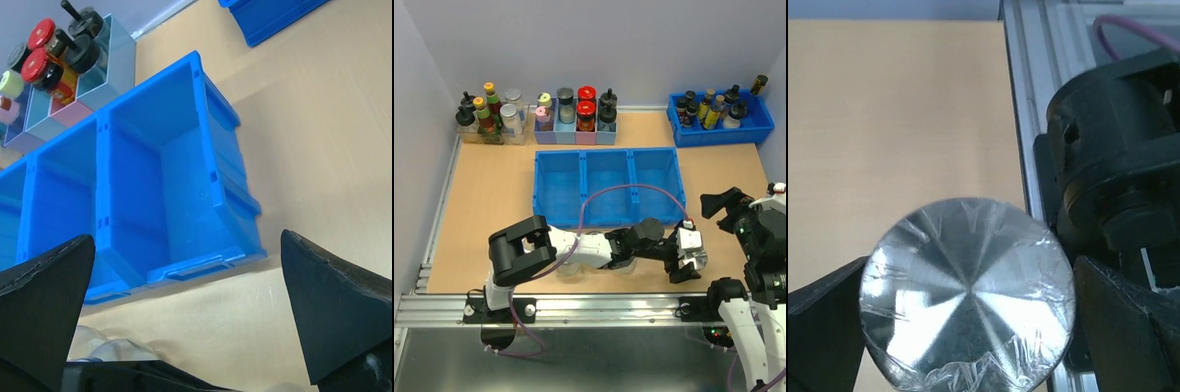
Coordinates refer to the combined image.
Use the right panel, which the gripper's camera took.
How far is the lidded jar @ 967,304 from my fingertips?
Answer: 0.045 m
